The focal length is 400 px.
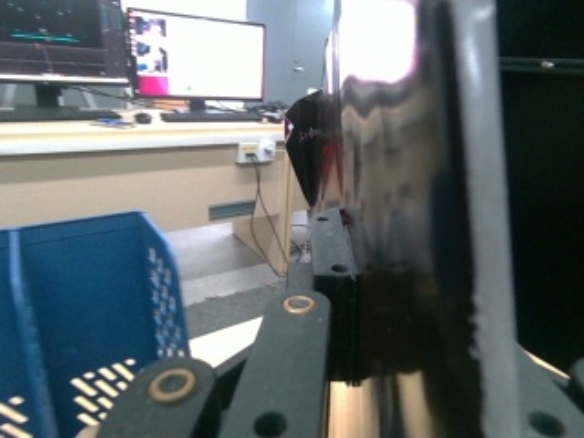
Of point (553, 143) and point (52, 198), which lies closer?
point (553, 143)

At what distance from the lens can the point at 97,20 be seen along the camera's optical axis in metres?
1.598

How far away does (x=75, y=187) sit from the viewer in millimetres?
1385

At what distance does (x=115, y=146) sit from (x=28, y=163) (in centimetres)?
26.2

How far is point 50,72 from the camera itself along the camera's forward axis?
5.165ft

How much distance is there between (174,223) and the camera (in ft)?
5.357

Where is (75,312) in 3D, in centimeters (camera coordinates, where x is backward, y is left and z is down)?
(-31.5, 16.8, 7.3)

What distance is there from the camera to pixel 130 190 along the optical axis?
149.1 cm

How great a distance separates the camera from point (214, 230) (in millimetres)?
2462

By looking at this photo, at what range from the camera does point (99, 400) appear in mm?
350

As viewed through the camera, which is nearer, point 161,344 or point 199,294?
point 161,344

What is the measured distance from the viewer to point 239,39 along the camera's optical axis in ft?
6.152

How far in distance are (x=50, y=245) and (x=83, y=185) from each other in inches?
48.88

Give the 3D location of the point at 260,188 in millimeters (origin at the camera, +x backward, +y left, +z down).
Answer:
(-1782, 141, -135)

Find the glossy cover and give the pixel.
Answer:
(407,219)

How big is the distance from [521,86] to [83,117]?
1.577 meters

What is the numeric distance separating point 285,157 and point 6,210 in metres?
1.043

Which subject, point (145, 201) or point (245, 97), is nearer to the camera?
point (145, 201)
